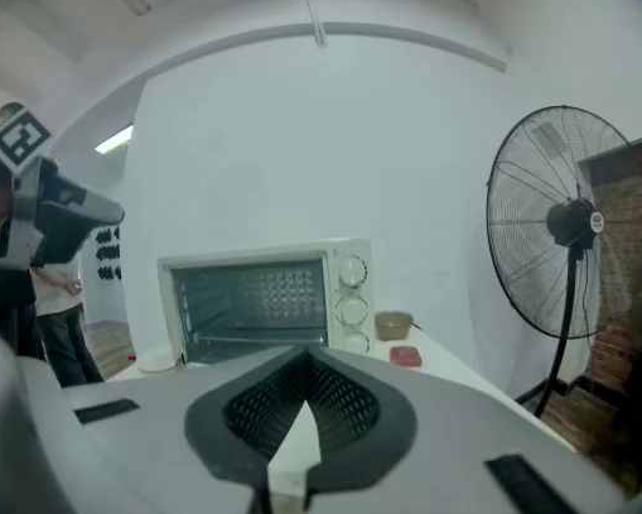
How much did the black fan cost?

The photo can't tell us that.

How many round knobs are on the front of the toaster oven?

There are three knobs on the front of the toaster oven.

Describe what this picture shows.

A gripper holding a pale, pointed object faces a white toaster oven on a white table, with a bowl and a red item beside it, a large black fan on the right and a person partly visible on the left.

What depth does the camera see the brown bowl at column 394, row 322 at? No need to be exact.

About 48 centimeters.

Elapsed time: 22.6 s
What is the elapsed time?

22.6 seconds

